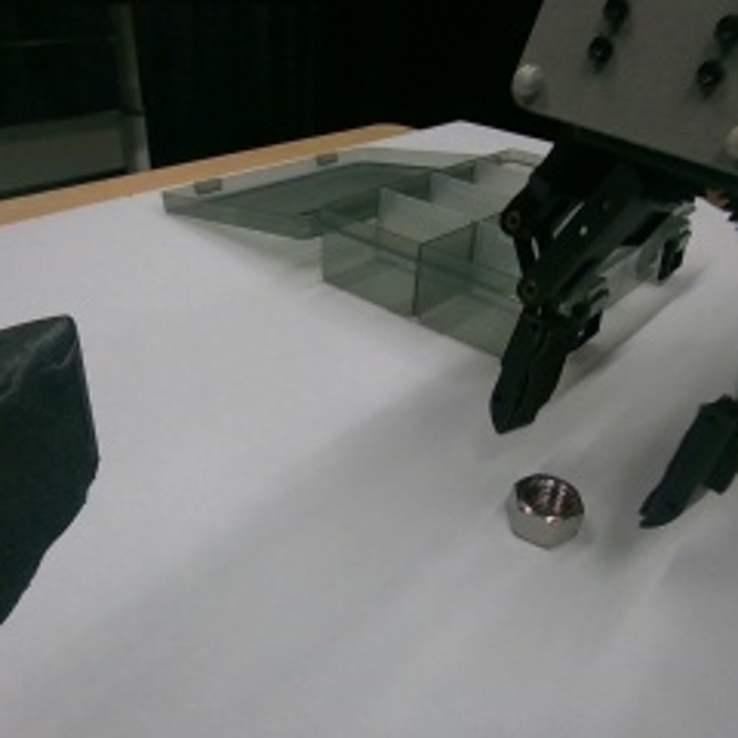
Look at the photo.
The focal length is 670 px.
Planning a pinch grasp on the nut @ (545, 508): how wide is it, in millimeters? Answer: 23 mm
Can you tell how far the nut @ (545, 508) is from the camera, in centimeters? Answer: 20.3 cm
